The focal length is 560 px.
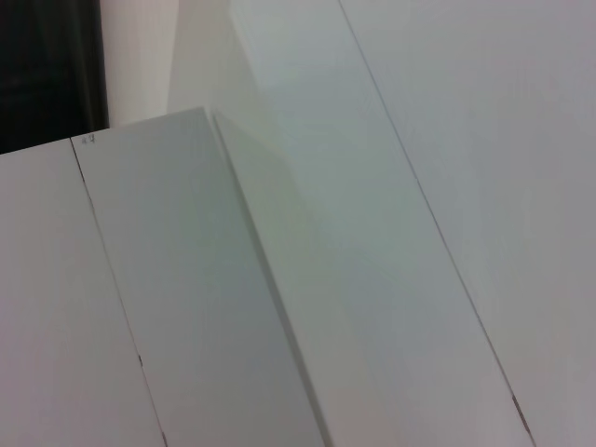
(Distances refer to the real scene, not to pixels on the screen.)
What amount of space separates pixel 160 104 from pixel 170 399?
3.973 ft

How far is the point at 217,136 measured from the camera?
158.4 cm

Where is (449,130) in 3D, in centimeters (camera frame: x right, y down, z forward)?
(16.3, -10.7, 63.6)

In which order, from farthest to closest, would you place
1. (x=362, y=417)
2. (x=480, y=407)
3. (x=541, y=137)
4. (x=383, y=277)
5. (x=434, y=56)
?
(x=362, y=417) > (x=383, y=277) > (x=480, y=407) > (x=434, y=56) > (x=541, y=137)

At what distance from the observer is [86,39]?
328.9cm

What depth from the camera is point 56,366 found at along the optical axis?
1.382 meters

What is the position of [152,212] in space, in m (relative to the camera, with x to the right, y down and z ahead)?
(-0.406, -0.036, 1.510)

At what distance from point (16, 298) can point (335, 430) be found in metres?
0.848

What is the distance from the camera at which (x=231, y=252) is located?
1.507 m

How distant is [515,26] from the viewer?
1.692 ft

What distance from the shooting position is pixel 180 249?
1.493m

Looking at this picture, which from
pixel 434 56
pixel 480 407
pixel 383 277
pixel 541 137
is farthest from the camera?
pixel 383 277

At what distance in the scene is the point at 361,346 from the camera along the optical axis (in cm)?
103.2

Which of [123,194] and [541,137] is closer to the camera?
[541,137]

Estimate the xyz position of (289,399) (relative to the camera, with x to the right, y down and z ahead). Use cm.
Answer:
(-3.8, 43.9, 142.9)

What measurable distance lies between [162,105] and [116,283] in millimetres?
941

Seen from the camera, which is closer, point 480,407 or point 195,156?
point 480,407

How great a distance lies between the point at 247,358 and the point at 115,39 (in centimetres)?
193.8

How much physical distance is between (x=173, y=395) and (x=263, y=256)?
0.412 m

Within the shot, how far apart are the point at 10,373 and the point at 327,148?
98.6 cm

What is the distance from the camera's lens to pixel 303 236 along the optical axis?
116.9cm

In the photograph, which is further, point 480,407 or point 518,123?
point 480,407

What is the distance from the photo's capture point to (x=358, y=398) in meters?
1.142
